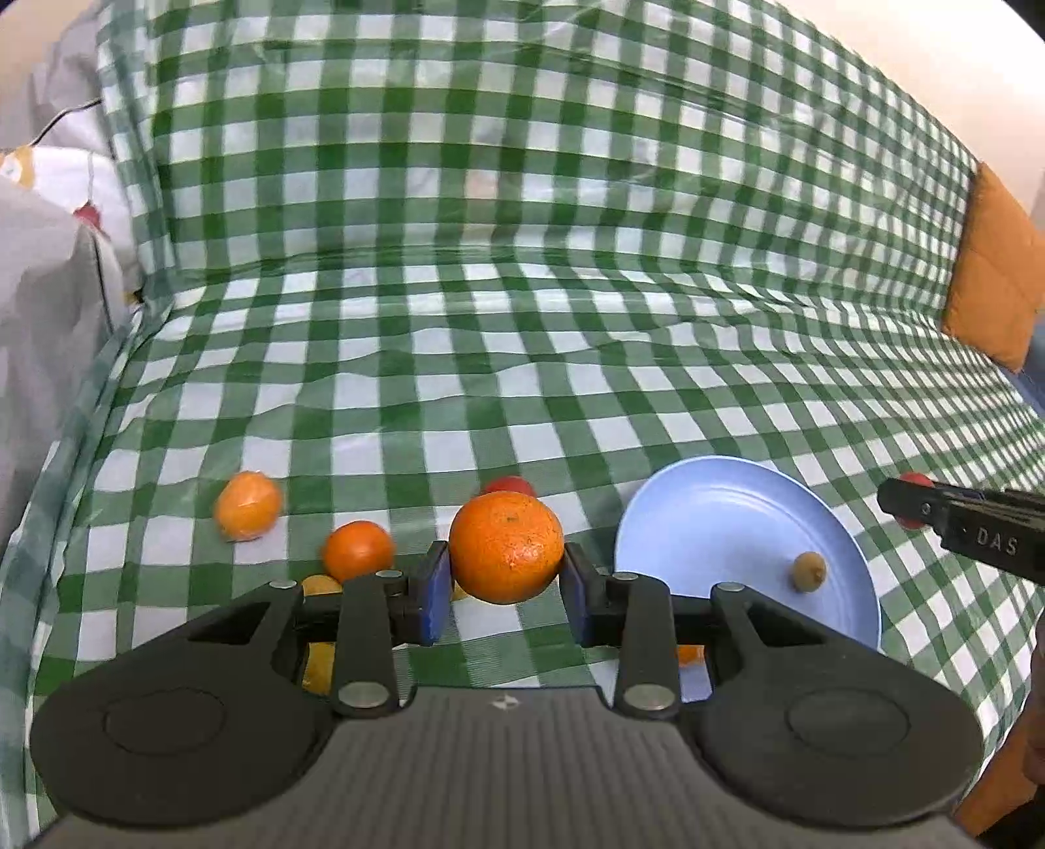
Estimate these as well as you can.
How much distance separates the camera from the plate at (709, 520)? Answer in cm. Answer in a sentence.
The z-distance from the camera to the plate at (709, 520) is 31.0cm.

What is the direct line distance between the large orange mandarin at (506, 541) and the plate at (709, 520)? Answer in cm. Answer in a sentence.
The segment joining the large orange mandarin at (506, 541) and the plate at (709, 520) has a length of 22.3cm.

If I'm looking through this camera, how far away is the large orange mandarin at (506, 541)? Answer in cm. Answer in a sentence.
The large orange mandarin at (506, 541) lies at roughly 13.7cm from the camera.

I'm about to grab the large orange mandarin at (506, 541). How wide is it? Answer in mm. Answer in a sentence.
The large orange mandarin at (506, 541) is approximately 34mm in width.

